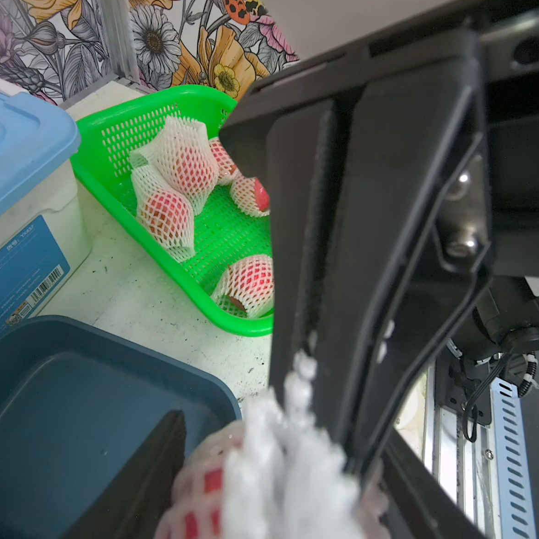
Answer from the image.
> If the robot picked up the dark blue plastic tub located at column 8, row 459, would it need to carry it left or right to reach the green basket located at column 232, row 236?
Right
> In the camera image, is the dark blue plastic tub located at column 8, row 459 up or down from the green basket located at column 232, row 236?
Down
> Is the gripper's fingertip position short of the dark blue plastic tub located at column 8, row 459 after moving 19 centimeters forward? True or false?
False
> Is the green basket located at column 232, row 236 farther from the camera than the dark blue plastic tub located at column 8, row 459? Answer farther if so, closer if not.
Farther
